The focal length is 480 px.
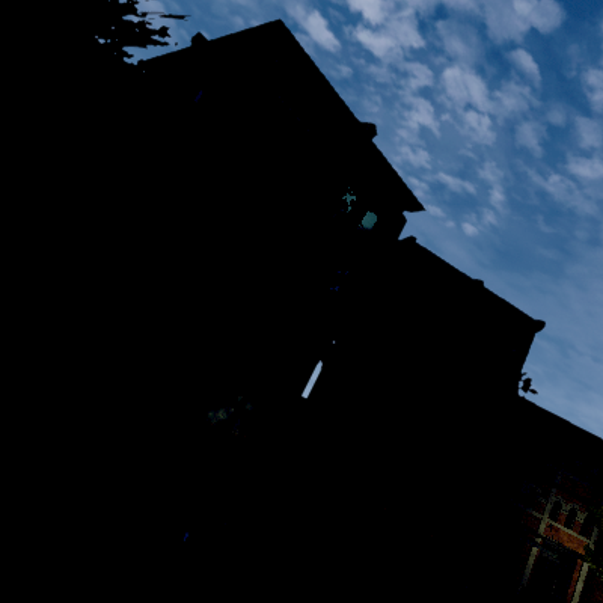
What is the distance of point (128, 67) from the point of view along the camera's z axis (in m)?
9.02

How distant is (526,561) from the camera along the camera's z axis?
27157mm

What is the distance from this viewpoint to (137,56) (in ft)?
254

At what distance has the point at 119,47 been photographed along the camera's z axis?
930 cm
